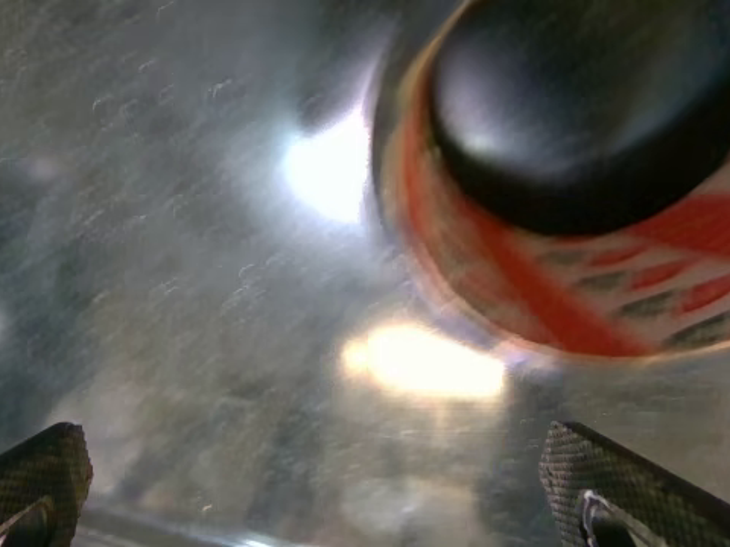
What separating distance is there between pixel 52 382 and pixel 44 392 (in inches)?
0.54

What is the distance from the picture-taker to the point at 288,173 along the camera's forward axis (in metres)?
0.16

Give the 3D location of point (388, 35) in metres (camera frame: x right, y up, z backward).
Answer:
(0.006, 0.061, -0.129)

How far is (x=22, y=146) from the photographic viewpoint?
0.18 m

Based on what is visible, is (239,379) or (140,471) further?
(140,471)

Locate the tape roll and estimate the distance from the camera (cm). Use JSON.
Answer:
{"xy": [548, 289], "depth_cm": 12.5}

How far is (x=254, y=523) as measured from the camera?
0.28 m

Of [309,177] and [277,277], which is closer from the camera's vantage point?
[309,177]

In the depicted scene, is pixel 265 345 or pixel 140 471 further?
pixel 140 471

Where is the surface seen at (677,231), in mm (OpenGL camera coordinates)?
(73, 10, -125)

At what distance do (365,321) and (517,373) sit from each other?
2.21 inches

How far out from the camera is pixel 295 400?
213mm

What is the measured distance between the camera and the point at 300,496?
0.836ft

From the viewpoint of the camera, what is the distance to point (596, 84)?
0.409 feet

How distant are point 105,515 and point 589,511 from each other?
33.2 cm

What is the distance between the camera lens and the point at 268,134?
151 millimetres

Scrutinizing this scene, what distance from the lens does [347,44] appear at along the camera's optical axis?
0.442ft

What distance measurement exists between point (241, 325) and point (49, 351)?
0.12 metres
